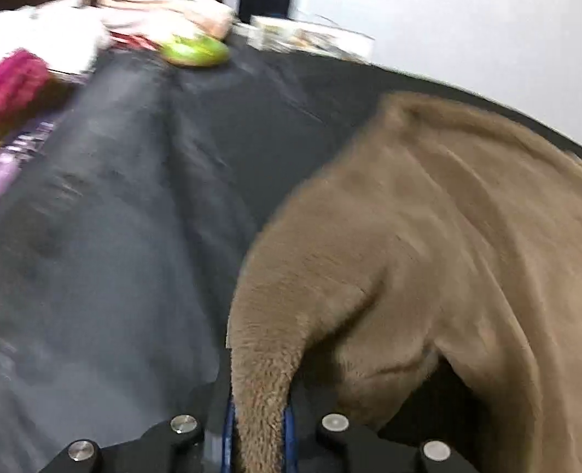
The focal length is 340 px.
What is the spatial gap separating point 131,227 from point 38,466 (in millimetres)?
153

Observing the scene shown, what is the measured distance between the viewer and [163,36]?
800 millimetres

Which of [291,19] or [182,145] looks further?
[291,19]

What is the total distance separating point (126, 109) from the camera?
0.290 meters

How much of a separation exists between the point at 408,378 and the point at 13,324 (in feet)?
0.707

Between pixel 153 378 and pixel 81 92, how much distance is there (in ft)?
1.181

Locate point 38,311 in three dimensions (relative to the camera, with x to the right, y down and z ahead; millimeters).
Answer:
(-143, 40, 149)

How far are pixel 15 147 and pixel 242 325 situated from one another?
830 mm

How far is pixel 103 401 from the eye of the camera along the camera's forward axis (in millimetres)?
129

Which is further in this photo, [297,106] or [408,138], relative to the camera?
[297,106]

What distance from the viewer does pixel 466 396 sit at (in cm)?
14.8

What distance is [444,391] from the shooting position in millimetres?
149

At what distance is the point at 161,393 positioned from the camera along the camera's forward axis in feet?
0.451

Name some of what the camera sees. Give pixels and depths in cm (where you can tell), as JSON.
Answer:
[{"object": "dark sheet", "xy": [87, 250], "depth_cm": 18.2}, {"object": "brown blanket", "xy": [481, 250]}, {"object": "green toy", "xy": [194, 51], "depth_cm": 33.8}]

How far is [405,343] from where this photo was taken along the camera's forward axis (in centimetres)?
14.4

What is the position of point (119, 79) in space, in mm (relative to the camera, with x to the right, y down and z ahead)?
(-201, -199, 340)

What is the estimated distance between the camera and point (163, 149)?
25.1 centimetres

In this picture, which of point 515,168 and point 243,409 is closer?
point 243,409
